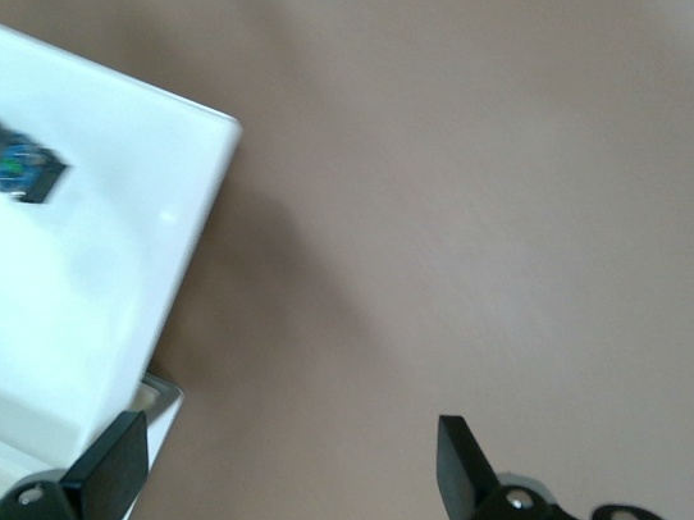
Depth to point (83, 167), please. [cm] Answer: 33.0 centimetres
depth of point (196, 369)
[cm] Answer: 40.6 centimetres
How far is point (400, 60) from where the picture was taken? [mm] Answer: 378 millimetres
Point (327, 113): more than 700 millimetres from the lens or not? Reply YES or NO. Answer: NO
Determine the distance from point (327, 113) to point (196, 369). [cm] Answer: 23.3 centimetres
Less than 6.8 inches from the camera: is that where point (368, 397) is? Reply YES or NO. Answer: NO
